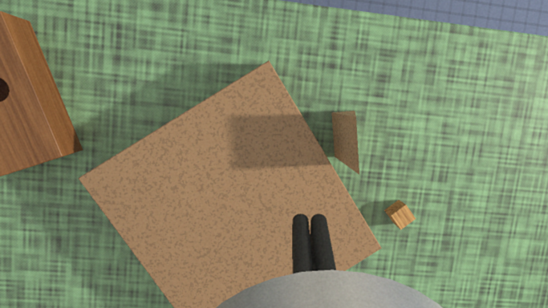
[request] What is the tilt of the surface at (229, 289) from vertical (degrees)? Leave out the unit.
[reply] 90
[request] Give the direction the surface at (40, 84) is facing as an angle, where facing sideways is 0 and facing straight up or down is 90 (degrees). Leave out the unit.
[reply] 0
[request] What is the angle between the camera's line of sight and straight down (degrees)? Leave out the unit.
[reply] 9
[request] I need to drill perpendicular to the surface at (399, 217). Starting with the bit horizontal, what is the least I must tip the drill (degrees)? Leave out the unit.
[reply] 89
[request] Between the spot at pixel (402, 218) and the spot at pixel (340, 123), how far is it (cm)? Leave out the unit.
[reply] 12.4
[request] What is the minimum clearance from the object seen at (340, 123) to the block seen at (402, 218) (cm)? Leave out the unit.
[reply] 6.7
